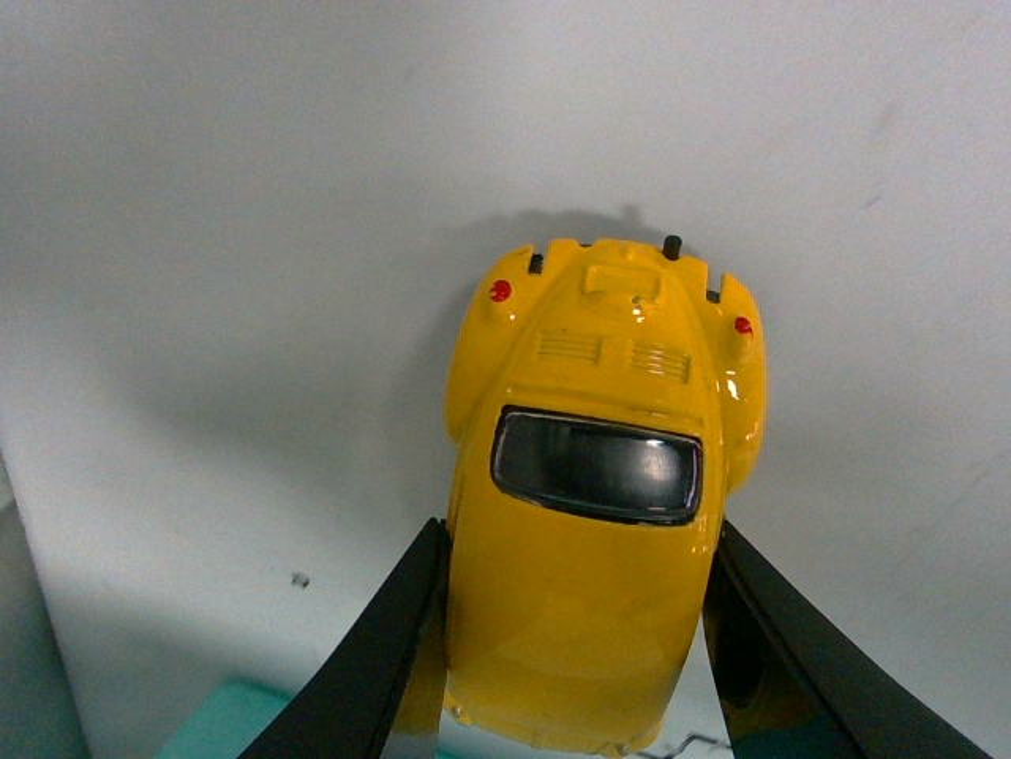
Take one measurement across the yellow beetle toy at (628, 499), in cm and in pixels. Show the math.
Actual size ≈ 3.4 cm
Edges: (453, 477), (723, 512)
Size in the image = sqrt((723 - 453)^2 + (512 - 477)^2) = 272 px
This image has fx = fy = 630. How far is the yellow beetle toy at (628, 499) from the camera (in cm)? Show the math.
Distance = focal length * actual size / size in the image = 630 * 3.4 / 272 = 7.9 cm
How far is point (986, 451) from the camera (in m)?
0.10
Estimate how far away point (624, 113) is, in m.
0.09
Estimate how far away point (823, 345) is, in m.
0.10
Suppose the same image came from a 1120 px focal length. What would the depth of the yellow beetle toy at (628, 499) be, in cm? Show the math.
Distance = focal length * actual size / size in the image = 1120 * 3.4 / 272 = 14.0 cm
